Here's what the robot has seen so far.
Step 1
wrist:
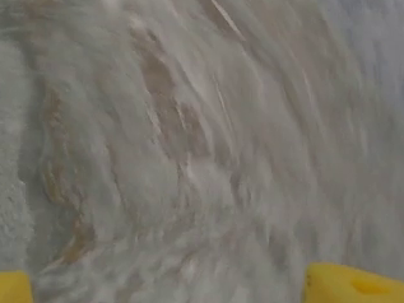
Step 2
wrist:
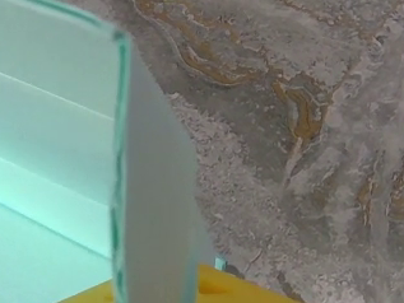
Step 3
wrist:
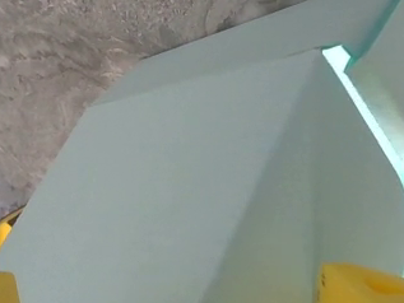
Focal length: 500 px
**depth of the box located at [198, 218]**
10.7 cm.

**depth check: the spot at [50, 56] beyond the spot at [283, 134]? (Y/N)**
Y.

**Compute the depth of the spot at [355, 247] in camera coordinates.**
11.2 cm.

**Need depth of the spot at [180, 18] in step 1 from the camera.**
43.2 cm.

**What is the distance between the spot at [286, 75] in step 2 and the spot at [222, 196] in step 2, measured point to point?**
6.2 cm.

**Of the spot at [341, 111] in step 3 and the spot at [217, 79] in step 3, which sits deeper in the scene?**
The spot at [217, 79] in step 3.

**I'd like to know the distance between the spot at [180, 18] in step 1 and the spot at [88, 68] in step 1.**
10.2 cm.

